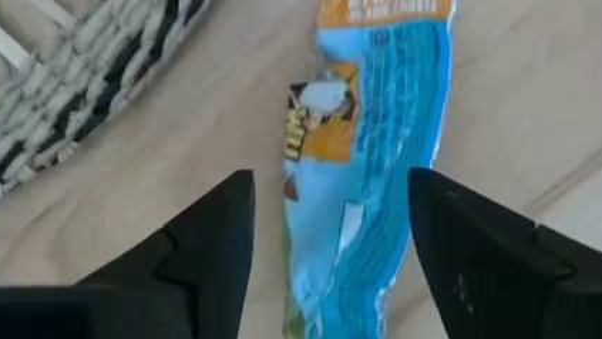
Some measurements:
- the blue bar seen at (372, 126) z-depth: 13 cm
